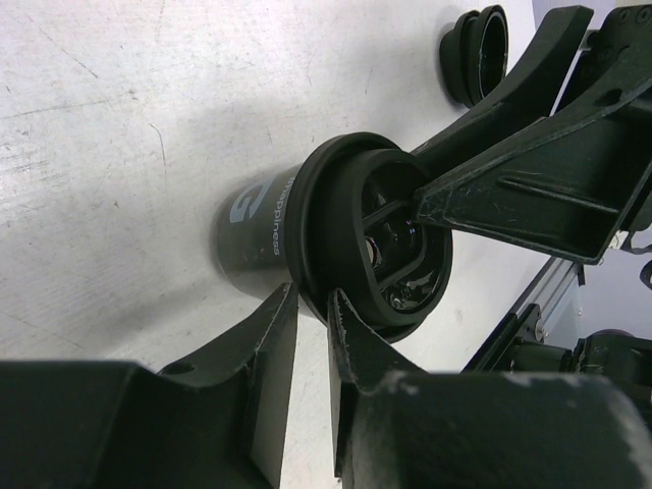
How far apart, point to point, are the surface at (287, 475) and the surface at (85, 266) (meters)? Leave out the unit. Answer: 0.184
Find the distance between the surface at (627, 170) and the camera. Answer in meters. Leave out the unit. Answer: 0.156
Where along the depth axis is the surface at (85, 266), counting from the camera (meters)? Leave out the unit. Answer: 0.178
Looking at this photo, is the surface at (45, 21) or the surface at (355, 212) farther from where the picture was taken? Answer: surface at (45, 21)
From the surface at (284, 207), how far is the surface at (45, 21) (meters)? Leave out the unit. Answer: 0.129
